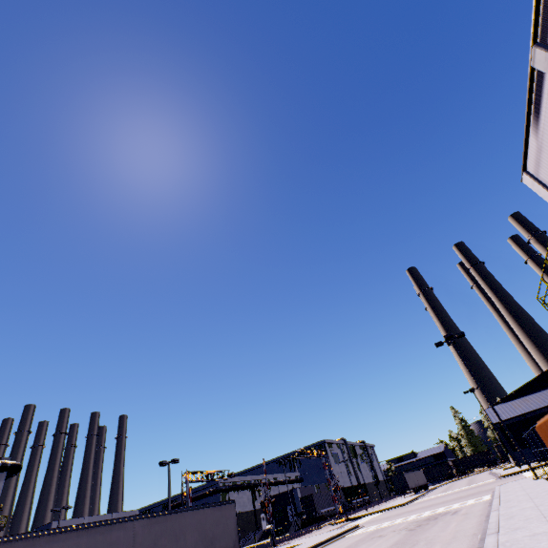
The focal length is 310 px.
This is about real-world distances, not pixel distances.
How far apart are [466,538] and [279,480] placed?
71227 mm

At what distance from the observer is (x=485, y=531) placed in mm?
9795

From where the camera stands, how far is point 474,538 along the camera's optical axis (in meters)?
9.61

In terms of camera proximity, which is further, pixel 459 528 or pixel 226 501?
pixel 226 501

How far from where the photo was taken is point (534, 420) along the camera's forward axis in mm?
43596

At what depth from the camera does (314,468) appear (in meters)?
77.2

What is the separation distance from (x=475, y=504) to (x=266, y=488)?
20.9 m

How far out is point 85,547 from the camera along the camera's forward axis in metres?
13.4

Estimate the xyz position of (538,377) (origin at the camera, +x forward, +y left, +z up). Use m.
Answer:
(45.43, -40.88, -15.97)

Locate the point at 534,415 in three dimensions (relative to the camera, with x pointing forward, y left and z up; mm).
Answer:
(43819, -38780, -21095)

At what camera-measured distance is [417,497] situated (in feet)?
142

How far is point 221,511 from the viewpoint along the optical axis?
19565 millimetres

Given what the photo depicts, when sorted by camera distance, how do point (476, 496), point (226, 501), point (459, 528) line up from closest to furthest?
point (459, 528)
point (226, 501)
point (476, 496)

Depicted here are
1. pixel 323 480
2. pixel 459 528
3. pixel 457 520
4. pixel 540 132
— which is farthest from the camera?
pixel 323 480

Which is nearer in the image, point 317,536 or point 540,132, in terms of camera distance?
point 540,132

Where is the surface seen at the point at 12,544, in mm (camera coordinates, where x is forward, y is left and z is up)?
(11829, 9938, -10362)

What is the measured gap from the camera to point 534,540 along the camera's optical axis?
21.0 feet

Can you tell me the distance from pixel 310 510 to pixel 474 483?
2464 centimetres

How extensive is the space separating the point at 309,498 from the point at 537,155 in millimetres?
54774

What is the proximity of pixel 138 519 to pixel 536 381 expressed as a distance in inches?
2205

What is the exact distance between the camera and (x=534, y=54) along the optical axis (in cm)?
1328

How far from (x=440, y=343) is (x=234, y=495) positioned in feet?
180

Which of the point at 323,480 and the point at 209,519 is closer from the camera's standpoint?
the point at 209,519
